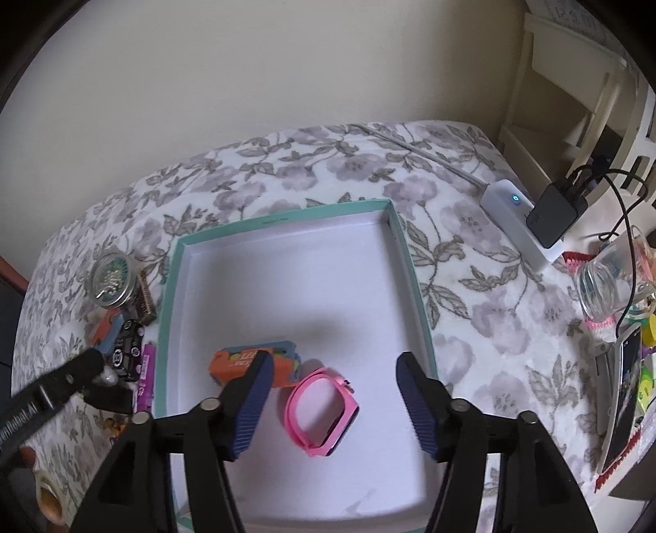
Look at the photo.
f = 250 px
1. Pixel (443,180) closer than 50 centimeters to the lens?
yes
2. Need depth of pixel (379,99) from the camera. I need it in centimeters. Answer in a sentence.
Pixel (379,99) sits 33.0 centimeters from the camera.
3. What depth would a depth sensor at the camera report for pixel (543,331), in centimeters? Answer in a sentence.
In this image, the depth of pixel (543,331) is roughly 18.6 centimeters.
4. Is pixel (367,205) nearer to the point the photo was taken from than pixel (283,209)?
yes
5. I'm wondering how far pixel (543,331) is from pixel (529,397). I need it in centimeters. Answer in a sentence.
The segment joining pixel (529,397) and pixel (543,331) has a length of 6.9 centimeters.
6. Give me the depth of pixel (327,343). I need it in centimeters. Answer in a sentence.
The camera is separated from pixel (327,343) by 20.5 centimeters.
